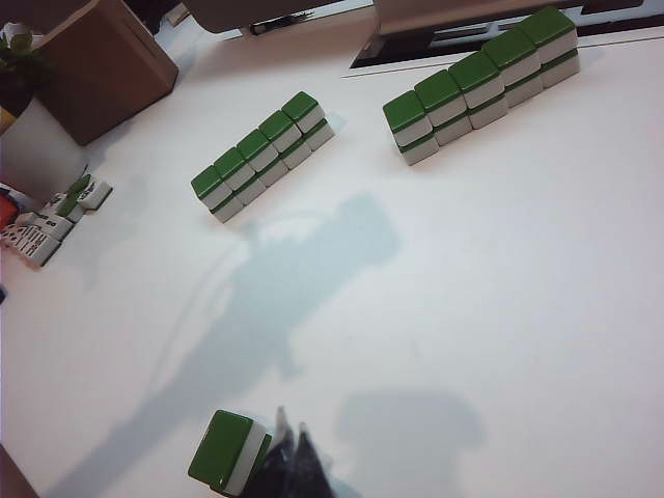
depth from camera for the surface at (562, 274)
0.306 m.
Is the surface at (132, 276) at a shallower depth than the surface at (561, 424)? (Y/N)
N.
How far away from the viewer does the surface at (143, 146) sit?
0.794 m.
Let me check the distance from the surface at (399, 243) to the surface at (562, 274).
0.128 m.
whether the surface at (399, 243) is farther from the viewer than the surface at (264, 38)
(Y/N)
N.
